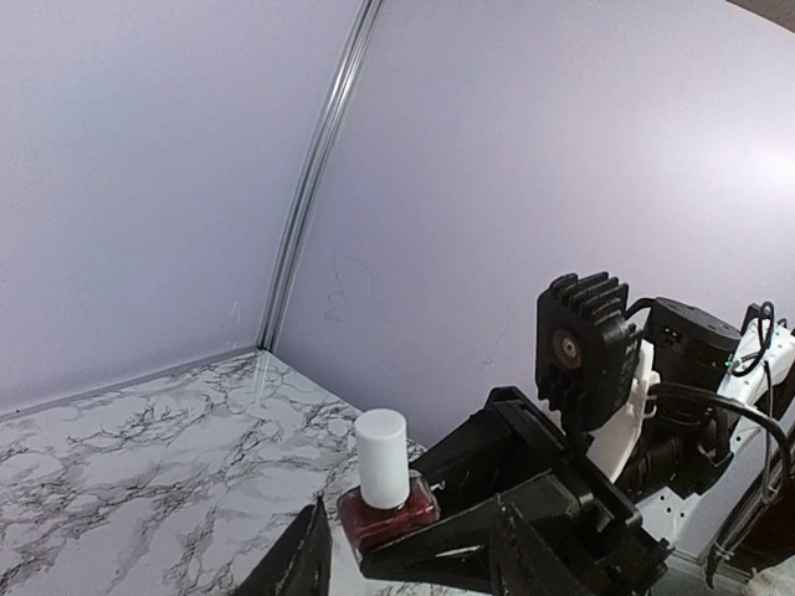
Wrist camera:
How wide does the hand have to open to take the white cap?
14 mm
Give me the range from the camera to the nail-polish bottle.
129 mm
